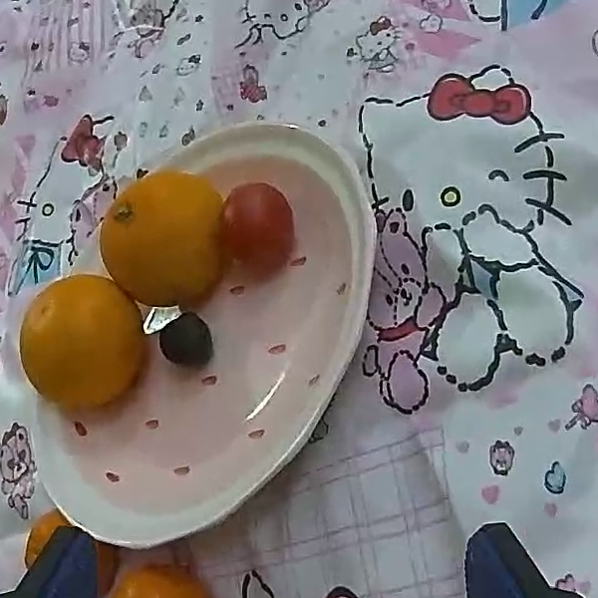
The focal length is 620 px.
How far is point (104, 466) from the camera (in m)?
0.274
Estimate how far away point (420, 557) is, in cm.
18.1
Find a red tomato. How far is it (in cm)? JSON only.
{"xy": [258, 222], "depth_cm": 25.3}
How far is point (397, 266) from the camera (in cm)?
22.0
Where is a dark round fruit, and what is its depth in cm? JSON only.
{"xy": [186, 339], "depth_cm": 26.5}
